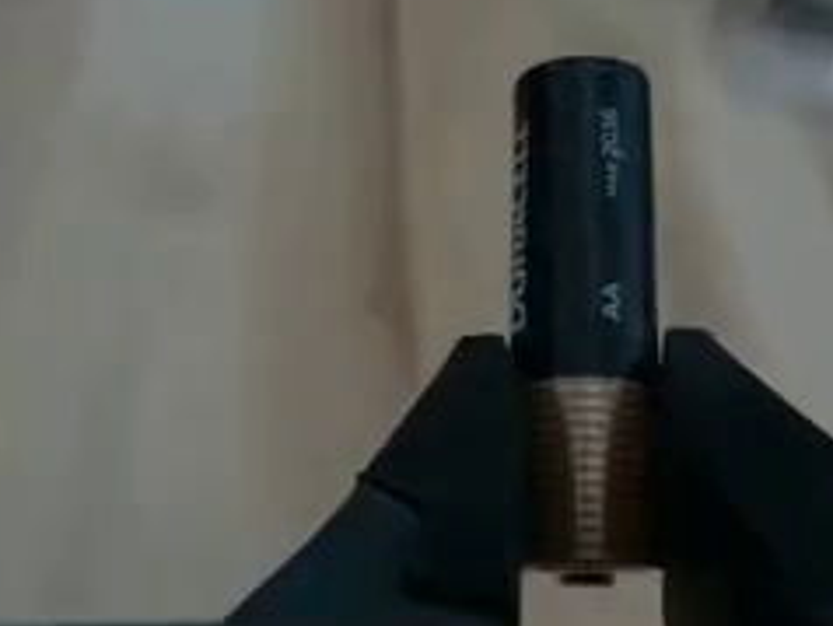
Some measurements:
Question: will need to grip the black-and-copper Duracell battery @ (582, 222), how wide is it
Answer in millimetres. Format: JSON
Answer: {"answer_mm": 13}

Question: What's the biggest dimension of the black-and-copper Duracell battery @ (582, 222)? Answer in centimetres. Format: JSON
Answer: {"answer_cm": 5.0}

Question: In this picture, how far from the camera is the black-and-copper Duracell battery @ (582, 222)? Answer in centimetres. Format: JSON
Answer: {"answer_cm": 10.8}

